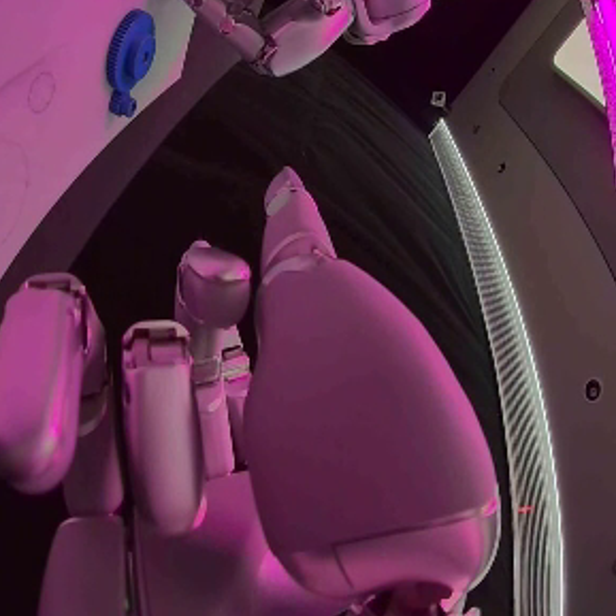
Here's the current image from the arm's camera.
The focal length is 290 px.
How distant is the point at (99,173) from the point at (501,276)? Answer in metres.
2.31 metres
From the camera's point of view, which is nearer: the blue gear at pixel (128,45) or the point at (99,173)?
The blue gear at pixel (128,45)
What's farther from the viewpoint: the point at (410,146) or the point at (489,271)?
The point at (410,146)
Please tell me the depth of the point at (504,169) as seen from the camera. Answer in metres.
2.00 metres
How far is the blue gear at pixel (128,45) from the point at (504,169)? Answer in metres.
2.67 metres
which is deeper the point at (519,365) or the point at (501,276)
The point at (501,276)
depth of the point at (425,218)
Answer in metres.
1.84 metres
Checking: how far is the point at (489,271) from the point at (410,146)? Answer in metres.
1.10 metres
